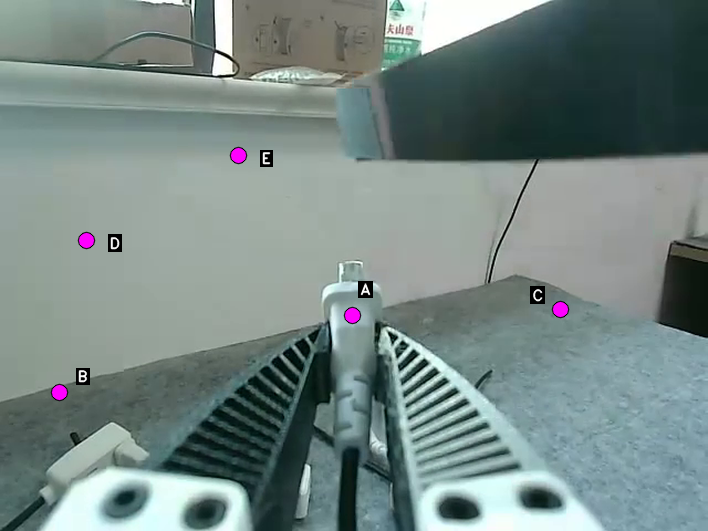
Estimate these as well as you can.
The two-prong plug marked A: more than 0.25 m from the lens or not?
No.

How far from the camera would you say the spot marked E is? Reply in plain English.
The spot marked E sits 0.521 m from the camera.

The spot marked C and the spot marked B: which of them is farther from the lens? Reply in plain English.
Of the spot marked C and the spot marked B, the camera is farther from the spot marked C.

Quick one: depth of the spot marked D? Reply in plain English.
The distance from the camera to the spot marked D is 0.455 m.

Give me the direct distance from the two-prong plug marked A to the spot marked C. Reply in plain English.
Measured point to point, the two-prong plug marked A and the spot marked C are 0.720 m apart.

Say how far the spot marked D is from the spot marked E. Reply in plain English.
The spot marked E lies at a distance from the spot marked D of about 0.166 m.

